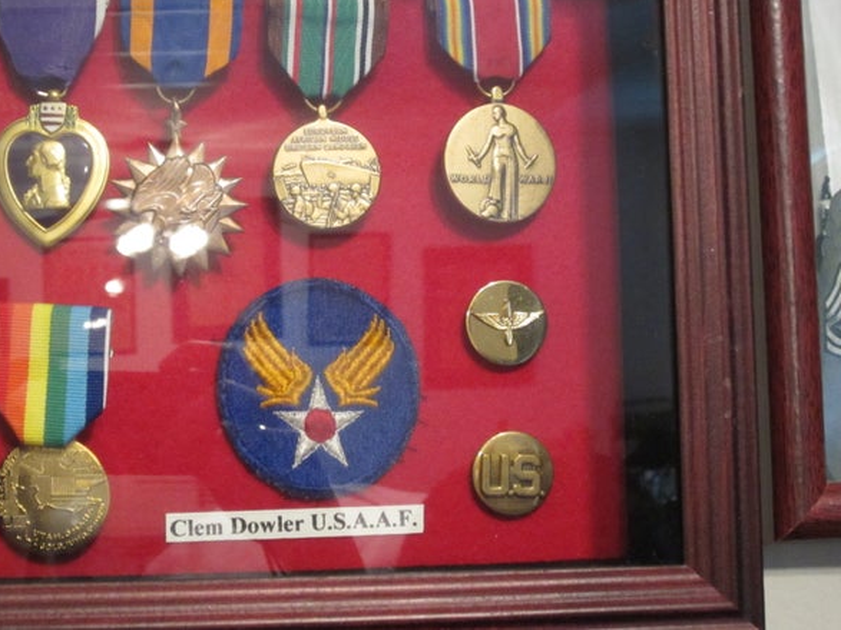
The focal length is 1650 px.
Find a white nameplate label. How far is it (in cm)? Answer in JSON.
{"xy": [294, 524], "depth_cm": 50.6}
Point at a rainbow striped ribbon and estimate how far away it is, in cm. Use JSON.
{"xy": [49, 368], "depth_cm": 50.2}
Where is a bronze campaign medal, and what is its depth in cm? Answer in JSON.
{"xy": [327, 72], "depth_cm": 52.7}
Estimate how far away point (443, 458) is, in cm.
51.8
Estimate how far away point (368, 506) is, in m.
0.51
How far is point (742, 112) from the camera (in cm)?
50.9
